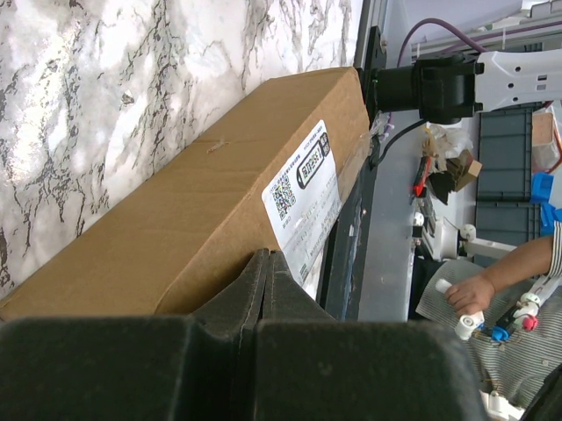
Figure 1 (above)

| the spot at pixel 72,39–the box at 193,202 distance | 8.8 cm. |
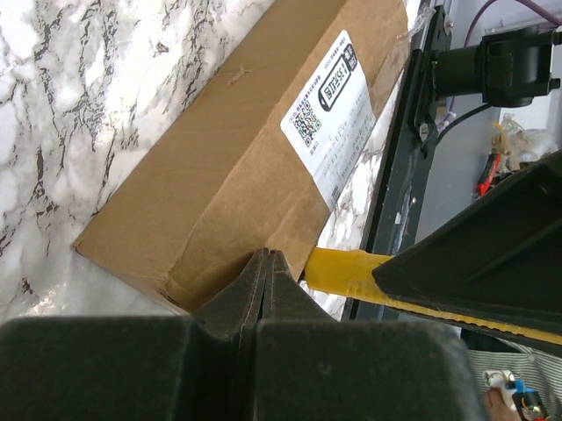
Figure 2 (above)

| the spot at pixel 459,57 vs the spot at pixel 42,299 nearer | The spot at pixel 42,299. |
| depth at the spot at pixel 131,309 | 18.2 cm. |
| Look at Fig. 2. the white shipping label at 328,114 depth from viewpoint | 17.4 cm. |
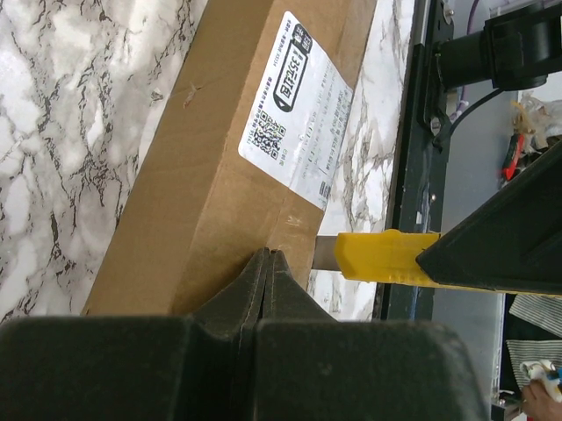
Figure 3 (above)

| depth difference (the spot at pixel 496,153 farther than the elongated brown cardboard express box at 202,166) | 60.0 cm. |
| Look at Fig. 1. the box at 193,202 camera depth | 14.3 cm. |
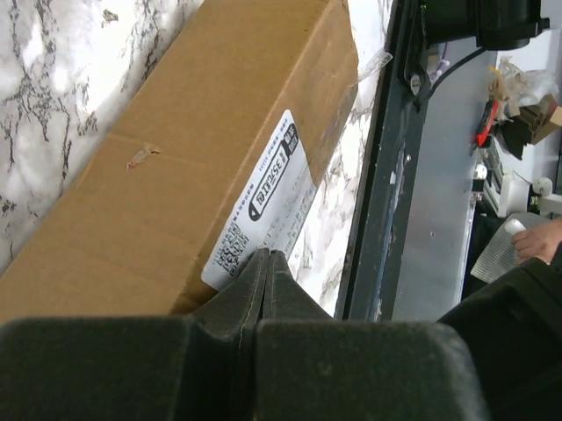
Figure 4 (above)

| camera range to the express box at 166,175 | 12.8 cm. |
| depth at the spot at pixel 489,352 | 9.4 cm. |
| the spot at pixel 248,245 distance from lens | 13.9 cm. |
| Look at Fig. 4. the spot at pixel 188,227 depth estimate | 11.7 cm. |
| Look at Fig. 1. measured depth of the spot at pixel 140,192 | 16.9 cm. |
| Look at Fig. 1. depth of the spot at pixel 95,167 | 15.7 cm. |
